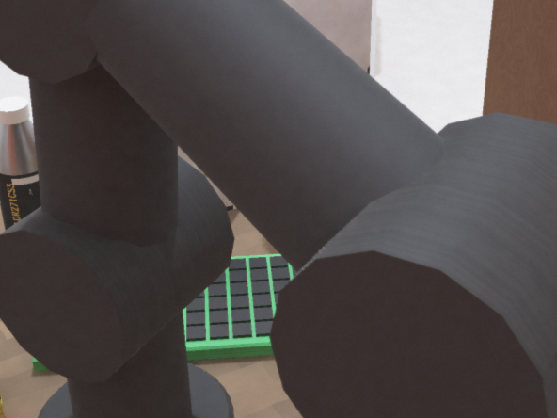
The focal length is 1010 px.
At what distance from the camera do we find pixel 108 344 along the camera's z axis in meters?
0.60

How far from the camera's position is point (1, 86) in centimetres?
284.0

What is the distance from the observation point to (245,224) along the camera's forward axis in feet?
3.29

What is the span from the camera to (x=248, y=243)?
3.193ft

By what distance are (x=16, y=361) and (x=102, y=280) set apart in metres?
0.29

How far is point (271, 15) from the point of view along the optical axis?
1.453 ft

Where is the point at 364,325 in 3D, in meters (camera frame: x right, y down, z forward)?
(0.030, 0.041, 0.352)

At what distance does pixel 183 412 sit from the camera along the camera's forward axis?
698 millimetres

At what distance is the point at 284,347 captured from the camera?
379 millimetres

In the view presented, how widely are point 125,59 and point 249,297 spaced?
0.44 meters

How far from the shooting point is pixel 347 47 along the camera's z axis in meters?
0.91

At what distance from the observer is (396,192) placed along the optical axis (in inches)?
14.89

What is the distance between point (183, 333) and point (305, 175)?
303 mm

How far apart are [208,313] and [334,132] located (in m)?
0.48

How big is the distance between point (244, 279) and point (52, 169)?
34.4cm

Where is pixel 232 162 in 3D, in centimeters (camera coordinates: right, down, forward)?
(-1.9, -1.9, 42.3)

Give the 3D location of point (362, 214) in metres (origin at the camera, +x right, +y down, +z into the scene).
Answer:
(0.031, 0.002, 0.372)

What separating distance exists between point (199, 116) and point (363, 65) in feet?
1.69
